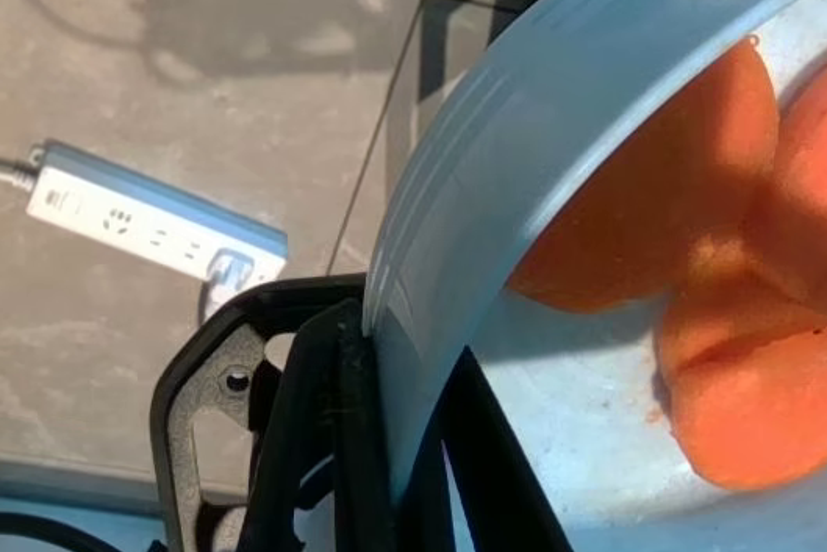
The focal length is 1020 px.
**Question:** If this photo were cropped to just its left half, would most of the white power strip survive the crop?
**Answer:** yes

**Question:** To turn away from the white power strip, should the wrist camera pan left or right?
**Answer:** right

